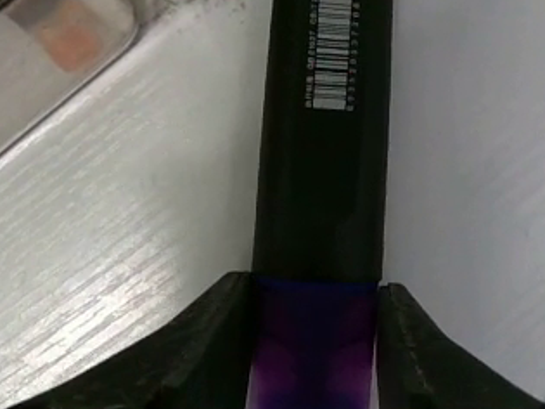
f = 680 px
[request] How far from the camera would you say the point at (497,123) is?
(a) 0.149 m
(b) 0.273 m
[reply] (a) 0.149 m
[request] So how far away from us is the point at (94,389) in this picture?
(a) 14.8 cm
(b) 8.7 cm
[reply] (b) 8.7 cm
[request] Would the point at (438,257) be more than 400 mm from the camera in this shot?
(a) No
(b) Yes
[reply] (a) No
